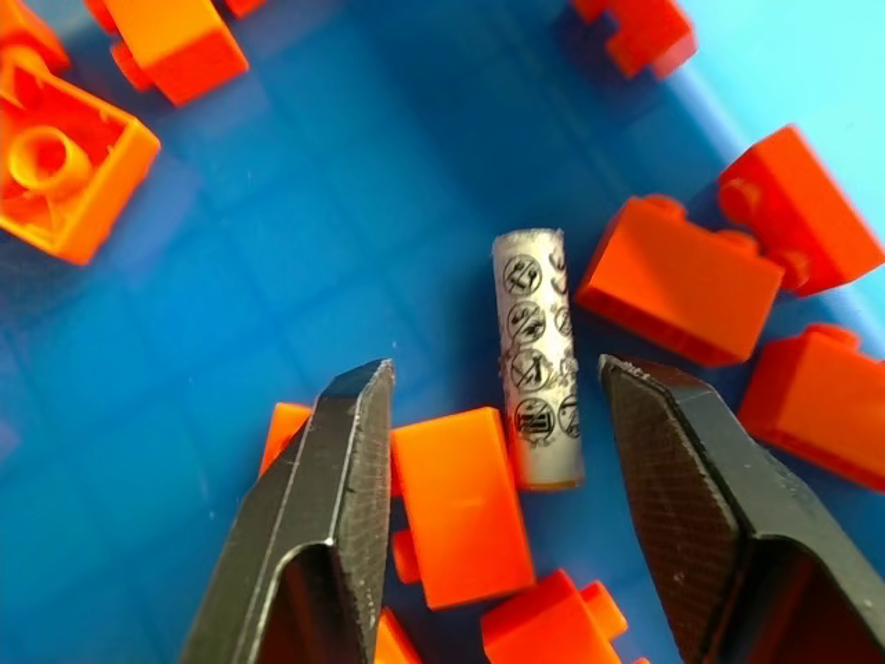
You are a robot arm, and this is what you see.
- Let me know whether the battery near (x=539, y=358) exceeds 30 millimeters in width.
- nope
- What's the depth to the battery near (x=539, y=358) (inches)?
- 4.0 inches
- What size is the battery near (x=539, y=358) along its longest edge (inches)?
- 1.9 inches
